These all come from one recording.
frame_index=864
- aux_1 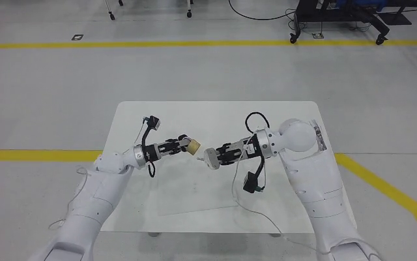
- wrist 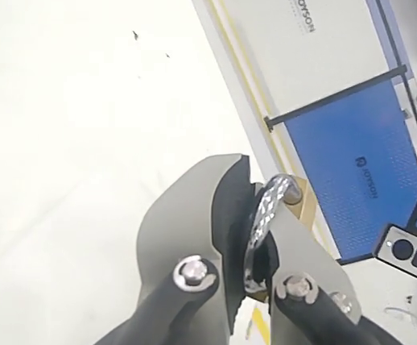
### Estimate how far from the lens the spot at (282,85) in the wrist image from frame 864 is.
323 cm.

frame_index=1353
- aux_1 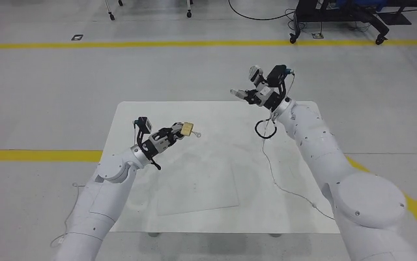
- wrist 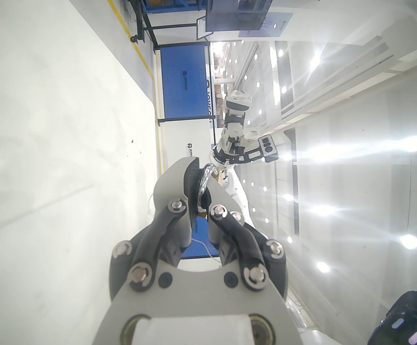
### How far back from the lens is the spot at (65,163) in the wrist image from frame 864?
32 cm.

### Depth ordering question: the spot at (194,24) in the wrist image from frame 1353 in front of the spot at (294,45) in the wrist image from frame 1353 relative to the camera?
Yes.

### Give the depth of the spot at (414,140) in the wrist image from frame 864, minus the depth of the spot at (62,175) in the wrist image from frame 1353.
280 cm.

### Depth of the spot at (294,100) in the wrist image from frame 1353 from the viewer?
393 cm.

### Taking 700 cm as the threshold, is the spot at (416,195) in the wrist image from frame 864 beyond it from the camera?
No.

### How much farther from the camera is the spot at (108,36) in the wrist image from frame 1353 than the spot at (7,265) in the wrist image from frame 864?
125 cm.

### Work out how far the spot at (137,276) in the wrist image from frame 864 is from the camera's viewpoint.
34 cm.

